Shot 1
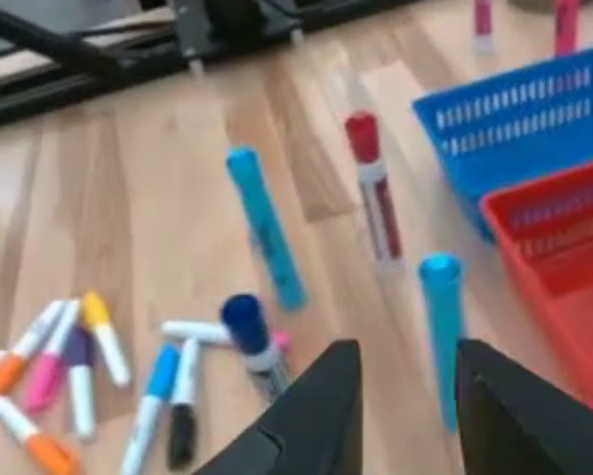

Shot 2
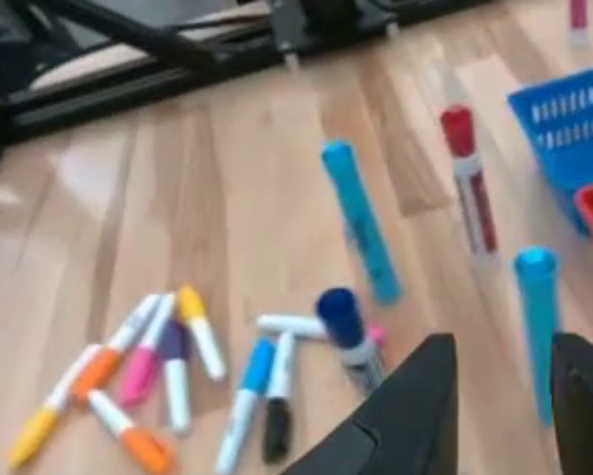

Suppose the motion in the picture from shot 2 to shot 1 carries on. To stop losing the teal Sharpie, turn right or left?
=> left
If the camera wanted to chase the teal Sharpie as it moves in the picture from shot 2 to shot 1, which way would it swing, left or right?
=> left
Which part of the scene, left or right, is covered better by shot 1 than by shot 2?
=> right
